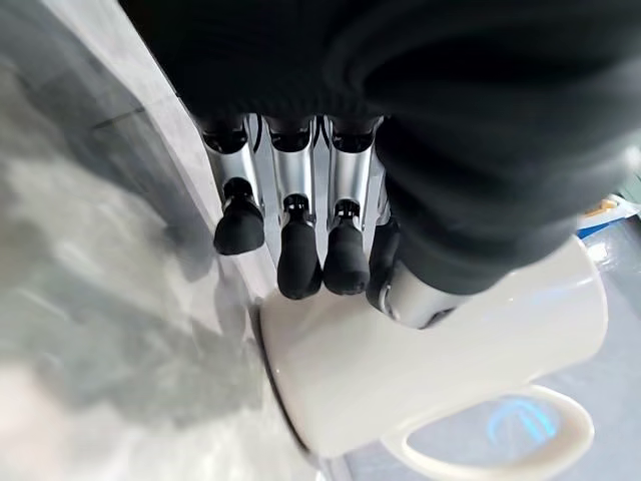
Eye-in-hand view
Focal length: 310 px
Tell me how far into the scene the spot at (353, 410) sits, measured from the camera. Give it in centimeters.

15.9

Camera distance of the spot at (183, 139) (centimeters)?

14.6

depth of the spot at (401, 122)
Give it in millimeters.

61

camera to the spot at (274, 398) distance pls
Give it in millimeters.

162

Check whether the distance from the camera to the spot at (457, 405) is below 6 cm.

No.

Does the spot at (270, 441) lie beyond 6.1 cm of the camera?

Yes.

